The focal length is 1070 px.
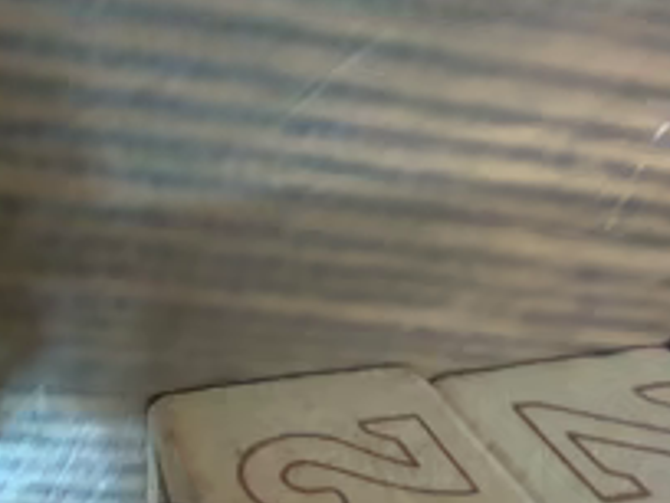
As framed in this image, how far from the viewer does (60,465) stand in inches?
4.27

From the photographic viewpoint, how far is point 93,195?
9.7 centimetres

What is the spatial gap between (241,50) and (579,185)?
0.040 metres

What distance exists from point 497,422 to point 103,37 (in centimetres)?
5.5

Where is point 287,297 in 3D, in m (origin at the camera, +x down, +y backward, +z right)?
(0.005, -0.110, -0.005)

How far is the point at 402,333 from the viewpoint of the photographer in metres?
0.117

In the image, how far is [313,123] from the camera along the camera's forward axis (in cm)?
10.3

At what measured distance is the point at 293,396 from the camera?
0.111 meters

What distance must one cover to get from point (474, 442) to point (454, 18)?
0.040 meters

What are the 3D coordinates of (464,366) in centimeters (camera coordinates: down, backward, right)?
(1.2, -12.2, 1.3)

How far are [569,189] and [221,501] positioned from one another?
49 mm

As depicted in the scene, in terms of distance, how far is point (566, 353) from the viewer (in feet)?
0.416

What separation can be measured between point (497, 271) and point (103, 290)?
4.2 centimetres

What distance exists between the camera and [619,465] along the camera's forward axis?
10.9 cm

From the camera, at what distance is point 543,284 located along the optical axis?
0.121m

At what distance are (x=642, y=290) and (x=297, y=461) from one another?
46 millimetres

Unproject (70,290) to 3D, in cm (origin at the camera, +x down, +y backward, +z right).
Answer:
(0.4, -10.1, -2.5)

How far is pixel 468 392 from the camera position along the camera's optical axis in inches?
4.65
